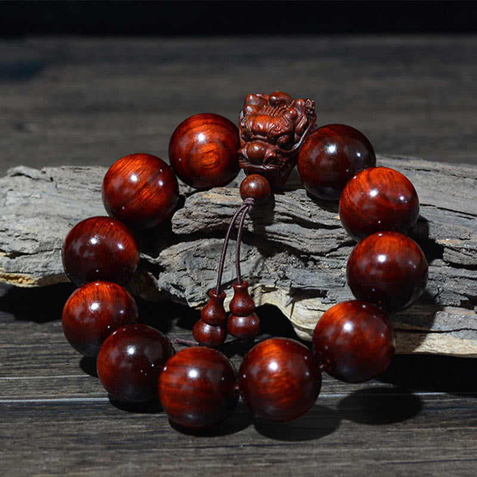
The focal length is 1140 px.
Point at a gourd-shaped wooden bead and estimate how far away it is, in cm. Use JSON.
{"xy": [242, 313], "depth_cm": 29.0}
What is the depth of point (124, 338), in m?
0.279
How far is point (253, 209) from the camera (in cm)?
30.7
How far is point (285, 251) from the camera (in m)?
0.310
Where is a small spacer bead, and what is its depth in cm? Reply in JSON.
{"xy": [255, 188], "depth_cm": 29.8}
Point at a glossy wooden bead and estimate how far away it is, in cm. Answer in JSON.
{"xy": [279, 379], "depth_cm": 26.4}
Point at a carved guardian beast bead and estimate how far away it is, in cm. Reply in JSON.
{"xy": [273, 134], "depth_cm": 30.1}
